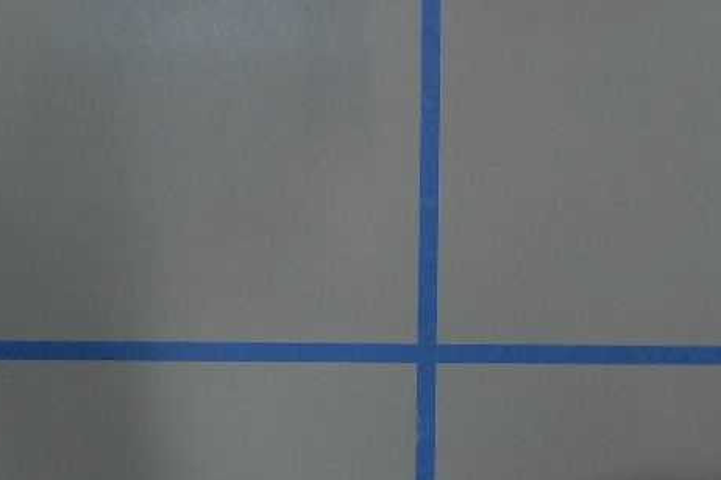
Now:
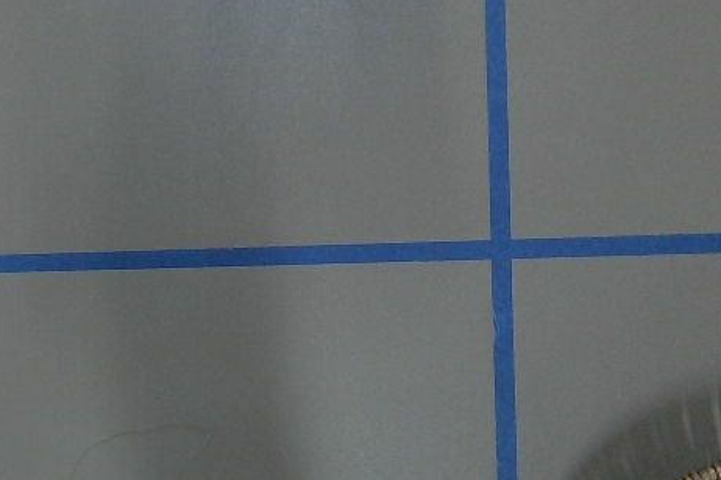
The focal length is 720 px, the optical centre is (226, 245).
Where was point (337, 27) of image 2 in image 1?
[278, 123]
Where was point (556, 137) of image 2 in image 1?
[481, 247]
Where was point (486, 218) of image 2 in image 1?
[413, 322]
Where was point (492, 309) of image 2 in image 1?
[416, 412]
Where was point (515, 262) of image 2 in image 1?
[440, 366]
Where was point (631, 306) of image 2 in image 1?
[543, 412]
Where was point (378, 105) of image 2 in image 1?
[315, 204]
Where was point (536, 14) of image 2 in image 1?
[467, 127]
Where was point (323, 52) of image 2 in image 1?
[263, 147]
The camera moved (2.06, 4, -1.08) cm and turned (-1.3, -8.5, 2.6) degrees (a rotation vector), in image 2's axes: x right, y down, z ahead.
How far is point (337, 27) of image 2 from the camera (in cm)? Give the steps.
Same point in image 1: (278, 123)
Lens distortion: small
With the camera's turn undone = (278, 123) rotated by (1.3, 8.5, -2.6) degrees = (382, 99)
Parallax in y = 99 - 27 = 72 px
Pixels from centre = 99 - 245 = -146 px
Depth = (focal length · move down - pixels from centre · move ahead) / parallax = (720 · 4 - (-146) · (-1.08)) / 72 = (2880 - 157.68) / 72 = 2722.32 / 72 = 37.8 cm
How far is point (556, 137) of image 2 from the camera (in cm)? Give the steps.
Same point in image 1: (481, 247)
Lens distortion: small
With the camera's turn undone = (481, 247) rotated by (1.3, 8.5, -2.6) degrees = (608, 215)
Parallax in y = 215 - 137 = 78 px
Pixels from centre = 215 - 245 = -30 px
Depth = (focal length · move down - pixels from centre · move ahead) / parallax = (720 · 4 - (-30) · (-1.08)) / 78 = (2880 - 32.4) / 78 = 2847.6 / 78 = 36.5 cm
